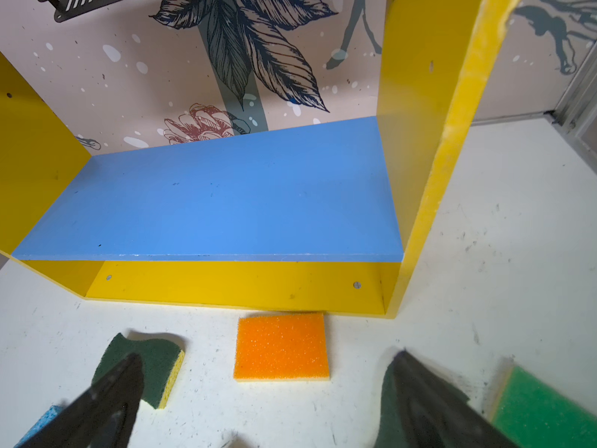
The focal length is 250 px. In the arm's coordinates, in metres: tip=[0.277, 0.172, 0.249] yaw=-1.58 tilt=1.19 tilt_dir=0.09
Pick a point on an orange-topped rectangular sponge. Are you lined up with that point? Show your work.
Orange-topped rectangular sponge: at (280, 342)
Going straight down, the gripper lands at: (320, 426)
Error right in the picture ≈ -0.037 m
Error up in the picture ≈ 0.077 m
Picture right, in the arm's axes = (cos(yaw), sin(yaw)) = (cos(-1.58), sin(-1.58)) = (-0.009, -1.000)
Picture up, in the arm's axes = (-sin(yaw), cos(yaw)) = (1.000, -0.009)
Move = error right * picture right + error up * picture up = -0.037 * (-0.009, -1.000) + 0.077 * (1.000, -0.009) = (0.077, 0.036) m
Target = tip + move = (0.277, 0.172) + (0.077, 0.036) = (0.354, 0.208) m
Distance to move = sqrt(0.077^2 + 0.036^2) = 0.085 m
Lined up (within 0.02 m)? 0.085 >= 0.02, so no
